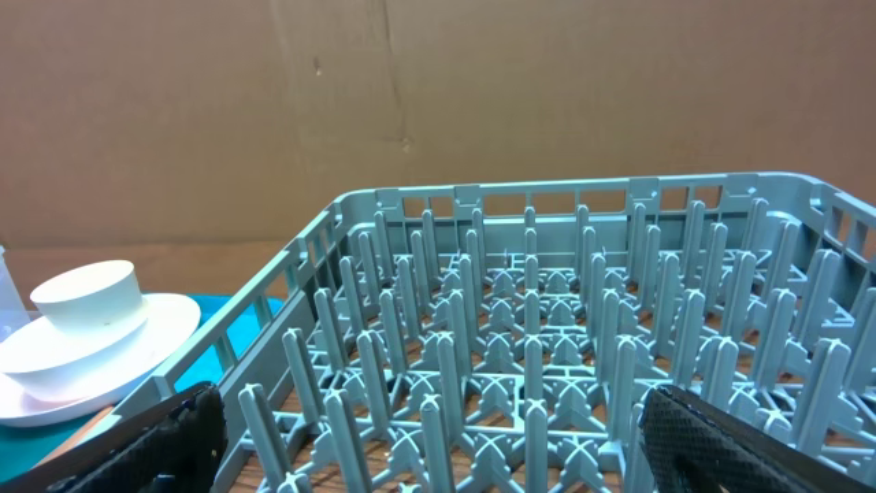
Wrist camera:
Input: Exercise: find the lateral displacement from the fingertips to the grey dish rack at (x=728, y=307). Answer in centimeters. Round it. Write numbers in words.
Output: right: twenty-three centimetres
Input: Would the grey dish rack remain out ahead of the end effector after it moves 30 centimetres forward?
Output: no
